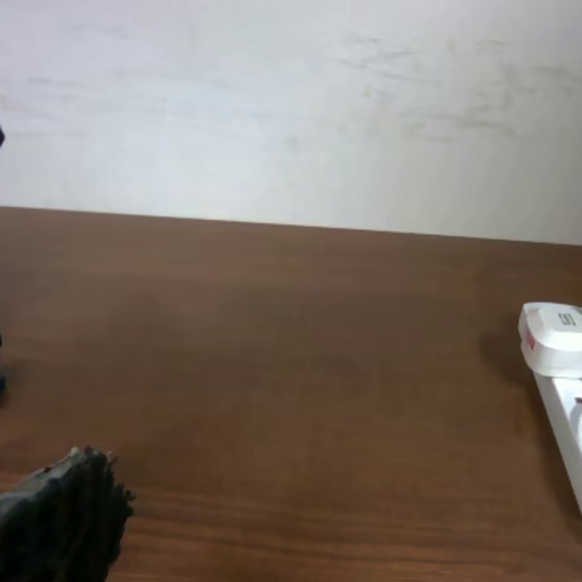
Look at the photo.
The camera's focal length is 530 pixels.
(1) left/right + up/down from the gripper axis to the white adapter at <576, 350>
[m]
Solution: 0.136 m right, 0.110 m down
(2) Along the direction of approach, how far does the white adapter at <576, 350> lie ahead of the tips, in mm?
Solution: roughly 228 mm
